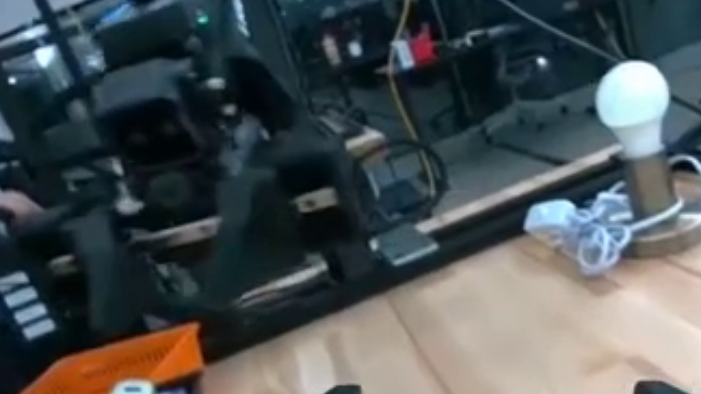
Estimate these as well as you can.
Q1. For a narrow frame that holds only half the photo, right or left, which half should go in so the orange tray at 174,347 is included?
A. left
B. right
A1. A.

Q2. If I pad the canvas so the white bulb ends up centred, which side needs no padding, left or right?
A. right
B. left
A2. B.

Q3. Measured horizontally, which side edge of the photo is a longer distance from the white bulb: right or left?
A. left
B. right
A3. A.

